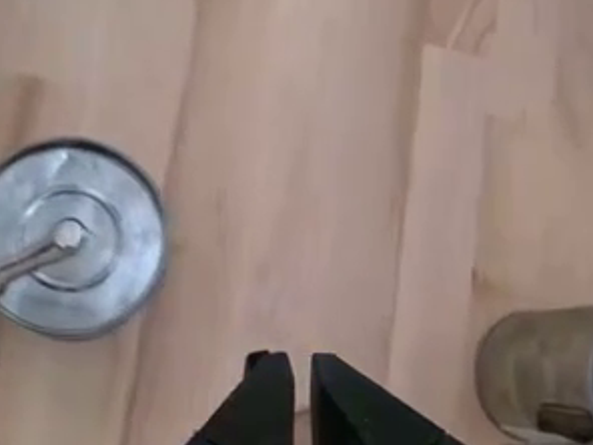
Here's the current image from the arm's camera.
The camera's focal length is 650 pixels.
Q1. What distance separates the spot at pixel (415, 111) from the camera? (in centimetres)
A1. 40.0 cm.

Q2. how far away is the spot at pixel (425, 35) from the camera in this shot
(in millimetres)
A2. 412 mm.

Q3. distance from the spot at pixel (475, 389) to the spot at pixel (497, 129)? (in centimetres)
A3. 16.0 cm.

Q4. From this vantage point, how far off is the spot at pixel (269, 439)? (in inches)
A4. 2.9 in.

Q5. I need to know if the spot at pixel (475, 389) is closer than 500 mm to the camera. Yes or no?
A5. Yes.

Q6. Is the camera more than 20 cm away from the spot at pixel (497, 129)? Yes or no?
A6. Yes.

